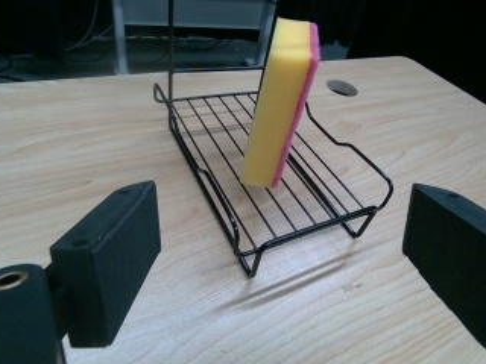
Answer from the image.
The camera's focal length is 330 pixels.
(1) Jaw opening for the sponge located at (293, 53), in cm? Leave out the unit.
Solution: 2.8
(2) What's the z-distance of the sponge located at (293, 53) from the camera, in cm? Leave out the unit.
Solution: 19.4
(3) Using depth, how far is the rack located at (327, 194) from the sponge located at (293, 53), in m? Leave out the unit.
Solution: 0.167
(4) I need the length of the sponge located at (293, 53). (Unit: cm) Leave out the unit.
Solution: 12.2
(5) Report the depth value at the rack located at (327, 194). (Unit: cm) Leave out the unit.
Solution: 32.6
